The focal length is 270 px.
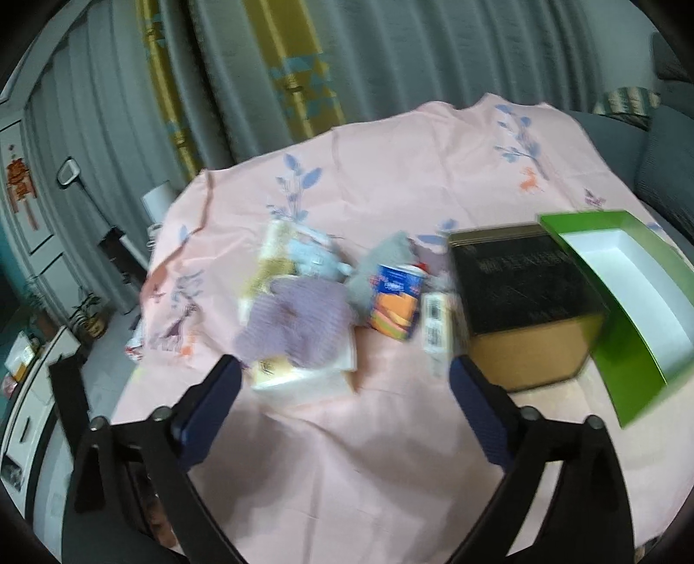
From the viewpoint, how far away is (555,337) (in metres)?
0.145

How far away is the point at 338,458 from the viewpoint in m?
0.191

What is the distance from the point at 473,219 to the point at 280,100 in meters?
0.914

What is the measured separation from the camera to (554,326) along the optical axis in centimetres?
13.9

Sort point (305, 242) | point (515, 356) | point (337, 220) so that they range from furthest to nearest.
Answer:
1. point (337, 220)
2. point (305, 242)
3. point (515, 356)

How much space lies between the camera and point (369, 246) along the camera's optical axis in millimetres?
468

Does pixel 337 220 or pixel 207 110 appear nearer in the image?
pixel 337 220

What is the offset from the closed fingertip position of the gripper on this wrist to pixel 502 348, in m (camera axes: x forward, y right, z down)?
(0.029, 0.105, 0.009)

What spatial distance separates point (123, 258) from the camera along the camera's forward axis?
3.184 feet

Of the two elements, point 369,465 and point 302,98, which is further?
point 302,98

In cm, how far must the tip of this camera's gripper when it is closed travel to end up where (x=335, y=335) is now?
9.6

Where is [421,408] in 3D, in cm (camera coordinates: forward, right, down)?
(21.7, 6.7, 11.3)

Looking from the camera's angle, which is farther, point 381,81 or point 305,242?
point 381,81

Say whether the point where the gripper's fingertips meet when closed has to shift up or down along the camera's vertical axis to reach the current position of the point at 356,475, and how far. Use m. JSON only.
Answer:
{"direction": "down", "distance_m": 0.119}

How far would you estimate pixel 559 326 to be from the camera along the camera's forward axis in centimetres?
13.8

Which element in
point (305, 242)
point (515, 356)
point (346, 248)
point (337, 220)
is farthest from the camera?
point (337, 220)

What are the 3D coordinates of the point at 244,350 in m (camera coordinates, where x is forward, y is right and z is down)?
(0.226, -0.095, 0.061)

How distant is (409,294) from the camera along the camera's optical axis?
26.8cm

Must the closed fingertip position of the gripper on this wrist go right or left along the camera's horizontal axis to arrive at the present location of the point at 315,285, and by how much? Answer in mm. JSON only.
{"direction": "left", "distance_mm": 33}

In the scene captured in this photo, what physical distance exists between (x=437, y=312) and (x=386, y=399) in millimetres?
96

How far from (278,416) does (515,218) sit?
0.489m

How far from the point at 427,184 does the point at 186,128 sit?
3.537 ft

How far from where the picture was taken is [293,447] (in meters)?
0.213

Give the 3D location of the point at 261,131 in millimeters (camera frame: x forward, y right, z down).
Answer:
(943, -362, -634)

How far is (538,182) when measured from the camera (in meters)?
0.436

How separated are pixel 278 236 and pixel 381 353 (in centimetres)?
21.4

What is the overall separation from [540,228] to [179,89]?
4.281 feet
